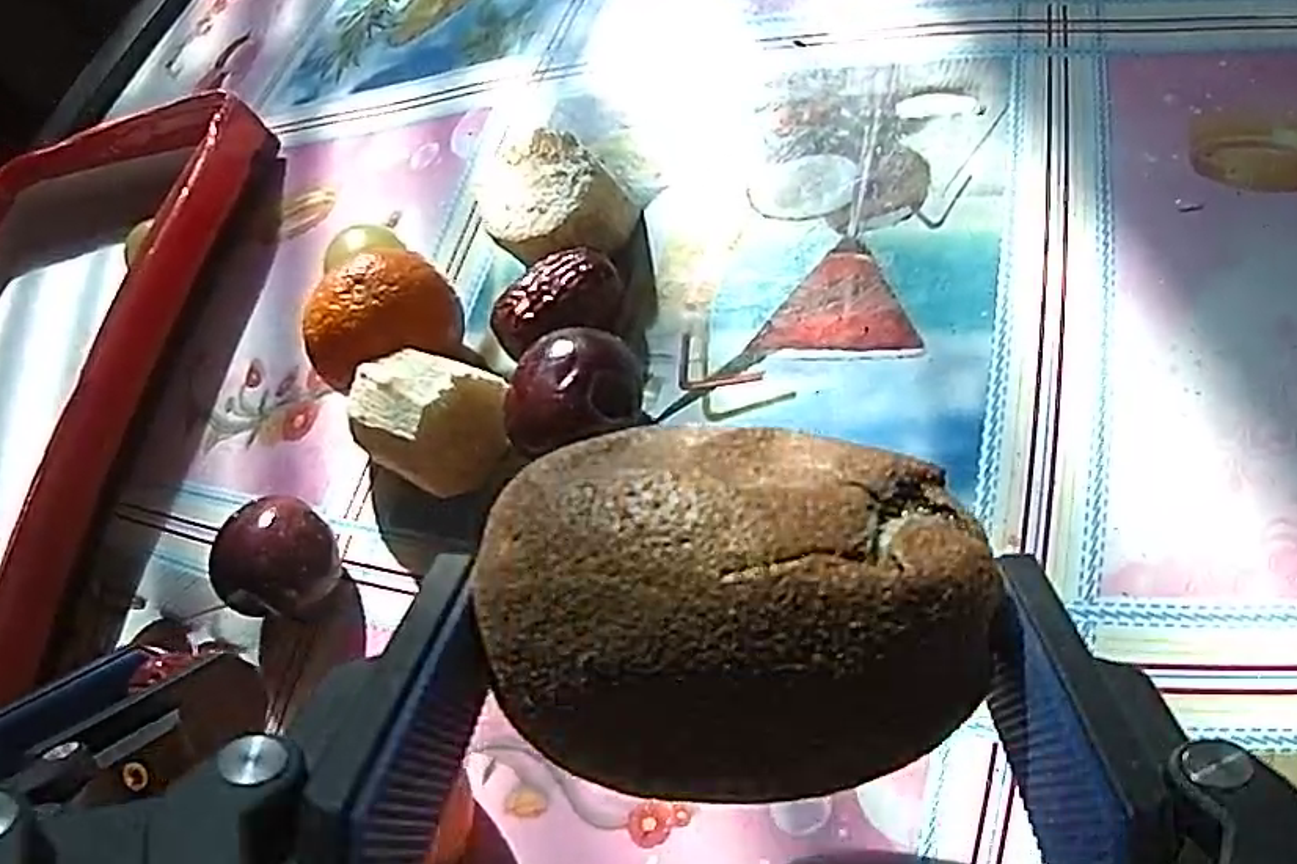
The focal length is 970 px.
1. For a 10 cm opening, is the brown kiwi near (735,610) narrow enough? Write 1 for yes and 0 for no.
1
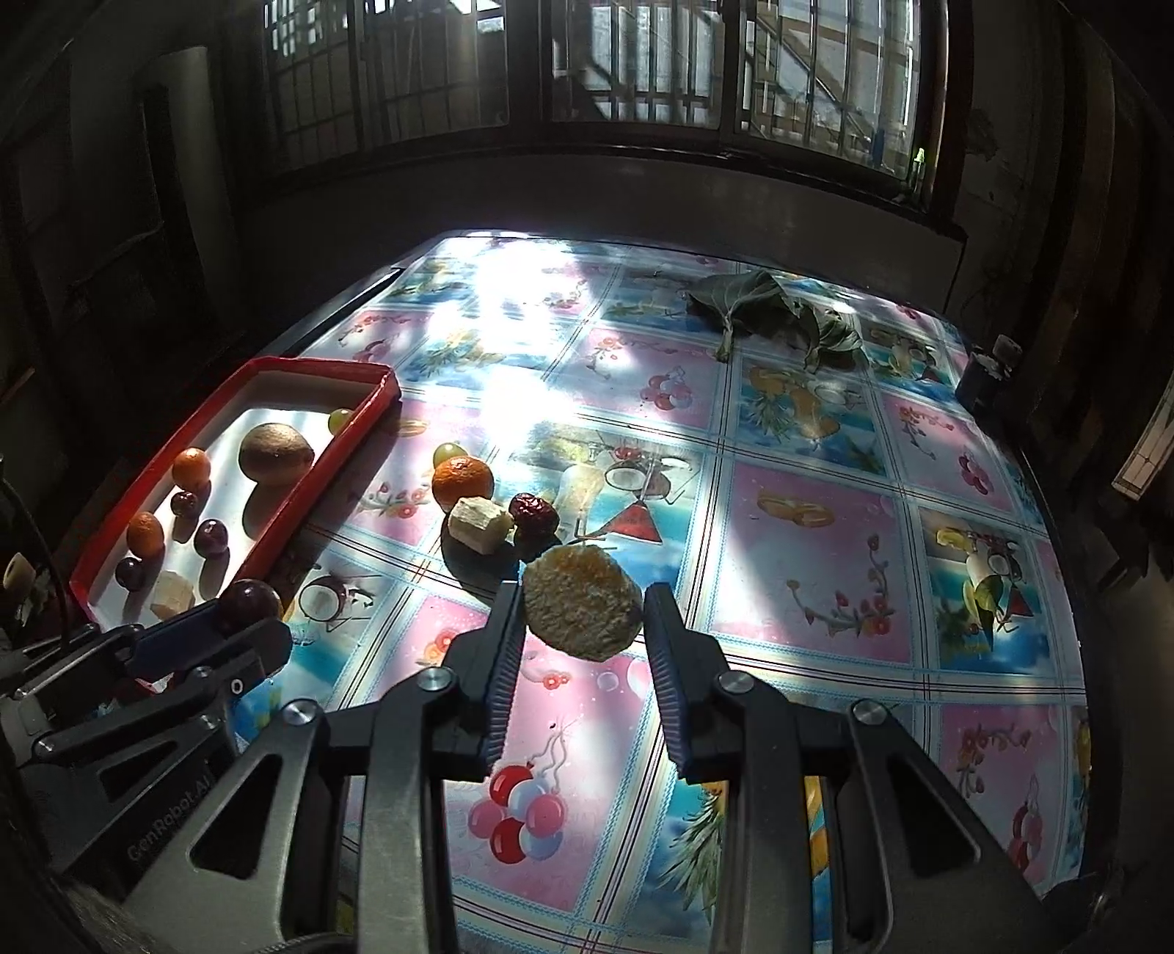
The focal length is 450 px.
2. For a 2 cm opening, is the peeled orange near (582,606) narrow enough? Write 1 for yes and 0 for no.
0
